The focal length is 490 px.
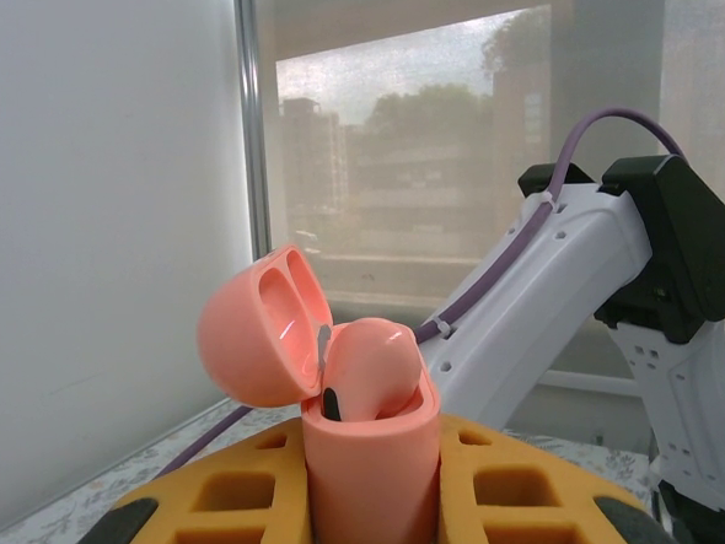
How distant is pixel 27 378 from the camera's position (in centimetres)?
66.9

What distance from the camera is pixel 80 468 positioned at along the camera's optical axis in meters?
0.741

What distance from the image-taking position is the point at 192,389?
36.48 inches

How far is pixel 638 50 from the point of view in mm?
705

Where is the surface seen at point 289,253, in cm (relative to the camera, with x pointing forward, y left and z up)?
(9.7, 1.5, 0.4)

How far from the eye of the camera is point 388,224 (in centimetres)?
94.4

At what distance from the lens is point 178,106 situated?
2.811 feet

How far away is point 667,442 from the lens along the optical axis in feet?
1.245

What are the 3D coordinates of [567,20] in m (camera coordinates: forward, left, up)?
(0.736, -0.318, 0.391)

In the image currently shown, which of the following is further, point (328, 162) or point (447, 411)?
point (328, 162)

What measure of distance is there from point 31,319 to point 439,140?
27.48 inches

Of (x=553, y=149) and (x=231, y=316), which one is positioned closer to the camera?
(x=231, y=316)

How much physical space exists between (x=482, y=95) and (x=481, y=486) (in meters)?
0.837

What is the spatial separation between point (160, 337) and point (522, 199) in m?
0.676

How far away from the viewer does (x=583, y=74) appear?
74.2cm

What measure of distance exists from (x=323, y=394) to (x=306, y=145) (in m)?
0.958

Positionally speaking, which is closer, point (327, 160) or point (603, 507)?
point (603, 507)
